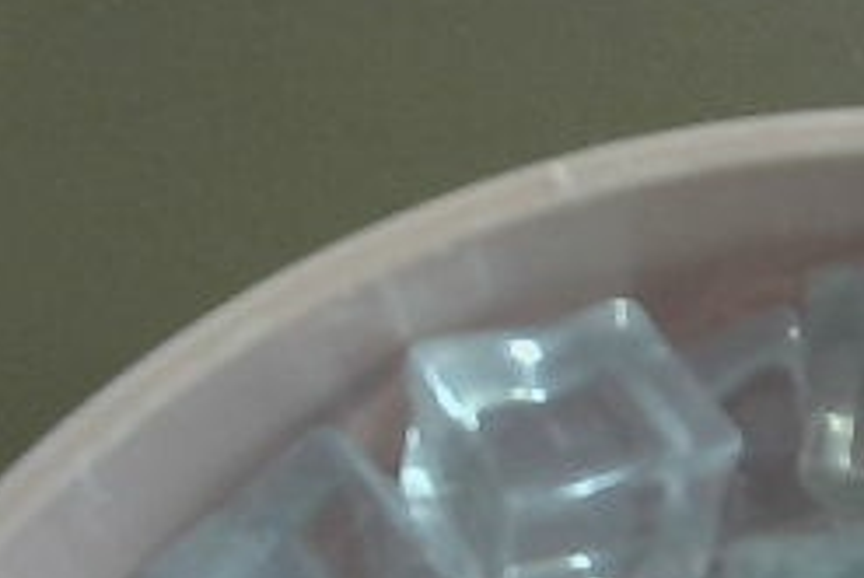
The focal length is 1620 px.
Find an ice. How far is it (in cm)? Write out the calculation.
Position in the image: (568, 457)
Opposite edges: (408, 495), (733, 425)
Apparent span = sqrt((733 - 408)^2 + (495 - 425)^2) = 332 px
Real span: about 3.1 cm
Depth = focal length * real span / apparent span = 1620 * 3.1 / 332 = 15.1 cm
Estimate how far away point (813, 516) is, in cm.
16.0
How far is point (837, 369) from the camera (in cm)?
15.5
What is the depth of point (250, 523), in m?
0.147
